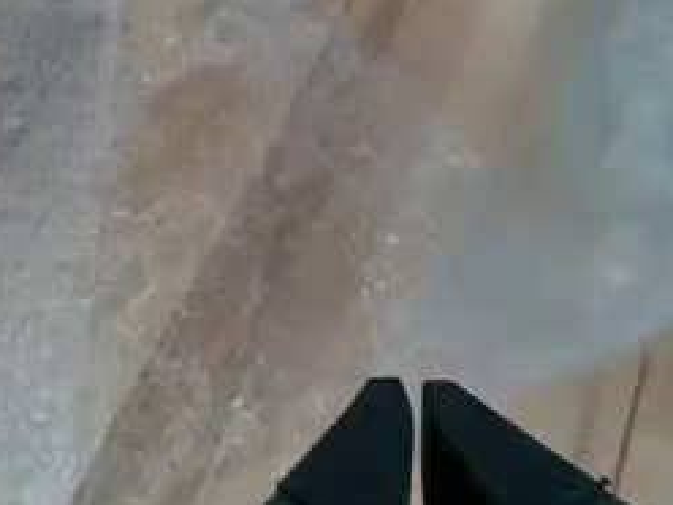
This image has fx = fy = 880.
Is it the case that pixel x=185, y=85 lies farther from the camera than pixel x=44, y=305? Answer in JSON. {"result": true}
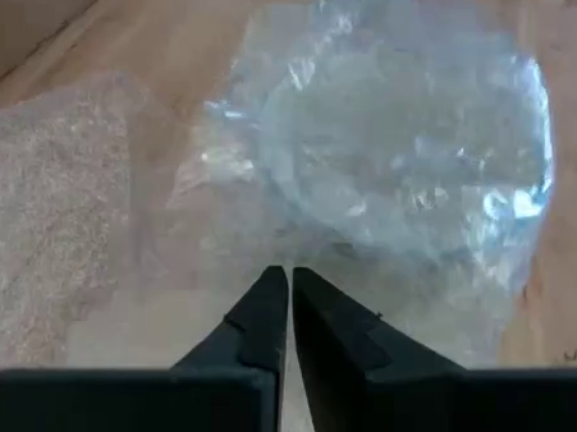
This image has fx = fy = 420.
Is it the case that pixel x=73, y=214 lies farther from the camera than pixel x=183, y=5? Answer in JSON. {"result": false}
